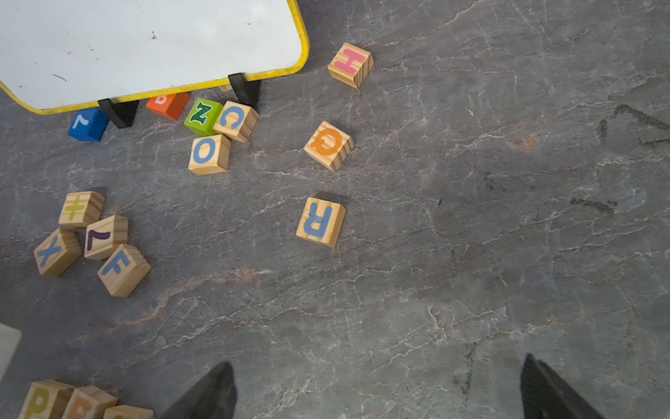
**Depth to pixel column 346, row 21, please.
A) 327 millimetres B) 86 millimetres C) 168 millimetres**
A

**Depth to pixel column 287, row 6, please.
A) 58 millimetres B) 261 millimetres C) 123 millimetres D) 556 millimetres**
B

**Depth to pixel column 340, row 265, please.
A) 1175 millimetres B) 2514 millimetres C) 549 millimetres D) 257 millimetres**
D

